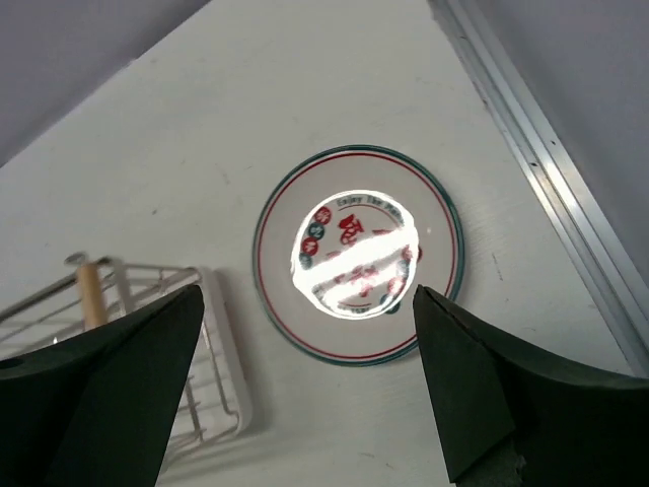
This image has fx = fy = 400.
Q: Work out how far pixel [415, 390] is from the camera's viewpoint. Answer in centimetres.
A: ~35.8 centimetres.
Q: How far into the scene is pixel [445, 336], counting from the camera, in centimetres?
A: ~11.3 centimetres.
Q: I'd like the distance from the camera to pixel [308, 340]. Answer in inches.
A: ~15.1 inches.
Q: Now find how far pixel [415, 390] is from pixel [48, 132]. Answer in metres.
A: ~0.634 metres.
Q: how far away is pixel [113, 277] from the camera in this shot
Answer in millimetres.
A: ~315 millimetres.
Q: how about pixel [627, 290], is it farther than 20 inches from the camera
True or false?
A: False.
